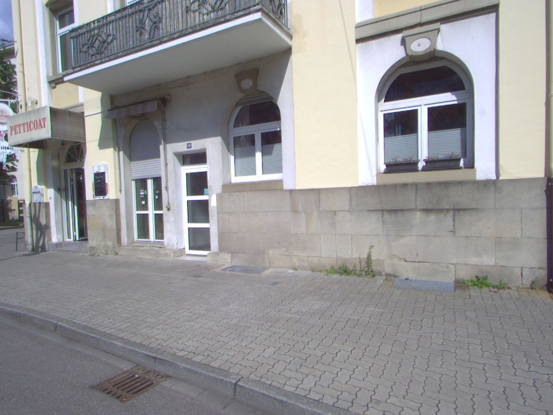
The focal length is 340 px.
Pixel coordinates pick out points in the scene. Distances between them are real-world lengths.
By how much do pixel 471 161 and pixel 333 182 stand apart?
2250 mm

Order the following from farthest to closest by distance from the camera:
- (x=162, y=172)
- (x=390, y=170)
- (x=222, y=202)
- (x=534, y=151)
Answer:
(x=162, y=172) → (x=222, y=202) → (x=390, y=170) → (x=534, y=151)

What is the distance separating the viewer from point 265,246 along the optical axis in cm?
693

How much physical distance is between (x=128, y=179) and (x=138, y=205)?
714 mm

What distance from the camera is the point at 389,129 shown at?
6.51 m

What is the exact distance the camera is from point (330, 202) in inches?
247

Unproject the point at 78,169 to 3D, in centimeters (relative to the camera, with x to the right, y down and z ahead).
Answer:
(-644, -120, 1091)

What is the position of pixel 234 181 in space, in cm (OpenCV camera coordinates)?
(-97, -56, 780)

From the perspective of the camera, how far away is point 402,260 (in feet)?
19.0

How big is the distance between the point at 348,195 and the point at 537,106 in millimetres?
2907

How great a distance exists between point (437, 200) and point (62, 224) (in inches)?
424

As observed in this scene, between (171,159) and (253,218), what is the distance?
2723 millimetres

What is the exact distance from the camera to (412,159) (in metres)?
5.86

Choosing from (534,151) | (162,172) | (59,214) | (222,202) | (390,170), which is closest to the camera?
(534,151)

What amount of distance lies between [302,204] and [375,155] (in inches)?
60.8

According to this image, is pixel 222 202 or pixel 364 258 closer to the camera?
pixel 364 258

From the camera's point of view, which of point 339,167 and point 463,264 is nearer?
point 463,264

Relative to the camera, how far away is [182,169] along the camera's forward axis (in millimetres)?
8416

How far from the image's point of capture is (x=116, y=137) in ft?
29.6

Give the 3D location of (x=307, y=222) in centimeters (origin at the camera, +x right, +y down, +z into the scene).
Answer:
(58, 29, 650)

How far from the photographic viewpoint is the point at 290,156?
6762 mm

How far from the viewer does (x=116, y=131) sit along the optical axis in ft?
29.5
